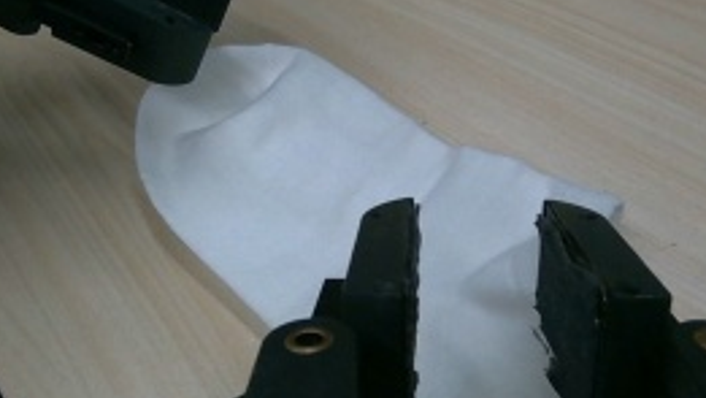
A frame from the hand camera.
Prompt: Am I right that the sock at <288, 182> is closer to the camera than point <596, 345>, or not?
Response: nope

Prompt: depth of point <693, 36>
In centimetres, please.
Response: roughly 19.7 centimetres

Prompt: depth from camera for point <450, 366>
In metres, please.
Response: roughly 0.138 metres

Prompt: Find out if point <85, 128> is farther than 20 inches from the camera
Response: nope

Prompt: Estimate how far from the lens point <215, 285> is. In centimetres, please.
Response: roughly 19.0 centimetres

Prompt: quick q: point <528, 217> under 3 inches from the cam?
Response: nope

